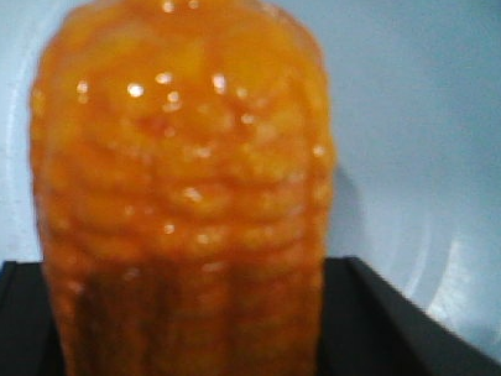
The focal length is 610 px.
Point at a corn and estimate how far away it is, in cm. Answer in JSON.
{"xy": [183, 158], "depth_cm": 8.1}
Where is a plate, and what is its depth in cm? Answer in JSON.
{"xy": [442, 32], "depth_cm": 14.4}
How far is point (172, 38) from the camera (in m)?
0.084
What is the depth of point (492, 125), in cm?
14.3
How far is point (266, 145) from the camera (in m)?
0.082
